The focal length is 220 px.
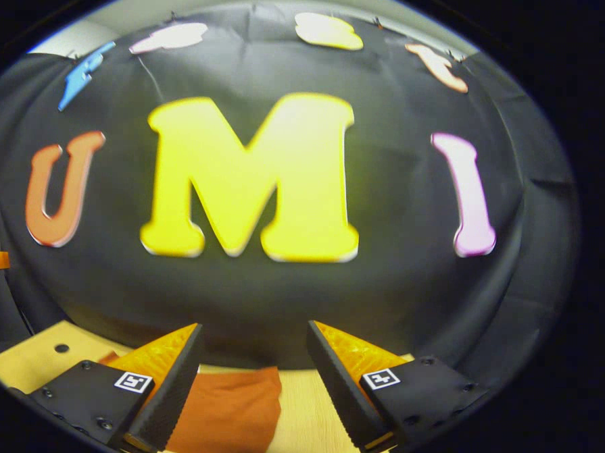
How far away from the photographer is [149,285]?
0.292 metres

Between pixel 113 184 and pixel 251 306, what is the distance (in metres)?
0.355

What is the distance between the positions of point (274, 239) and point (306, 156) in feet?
0.501

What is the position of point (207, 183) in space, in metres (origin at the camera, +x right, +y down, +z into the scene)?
(-0.140, -0.076, 0.299)

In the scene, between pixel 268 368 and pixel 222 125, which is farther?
pixel 268 368

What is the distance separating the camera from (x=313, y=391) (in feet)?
1.166

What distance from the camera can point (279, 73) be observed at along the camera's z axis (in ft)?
1.080

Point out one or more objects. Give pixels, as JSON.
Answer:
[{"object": "pale wooden table", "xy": [304, 414]}]

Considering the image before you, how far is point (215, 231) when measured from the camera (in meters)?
0.304

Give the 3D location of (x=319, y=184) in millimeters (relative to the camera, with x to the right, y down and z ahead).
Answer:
(27, -72, 325)

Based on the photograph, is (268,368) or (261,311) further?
(268,368)

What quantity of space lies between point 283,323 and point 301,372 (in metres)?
0.219

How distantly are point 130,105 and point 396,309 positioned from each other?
2.376ft

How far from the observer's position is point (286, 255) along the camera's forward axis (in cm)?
32.1

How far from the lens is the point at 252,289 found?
12.60 inches

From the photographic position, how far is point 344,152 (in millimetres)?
334

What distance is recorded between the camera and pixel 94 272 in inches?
10.56
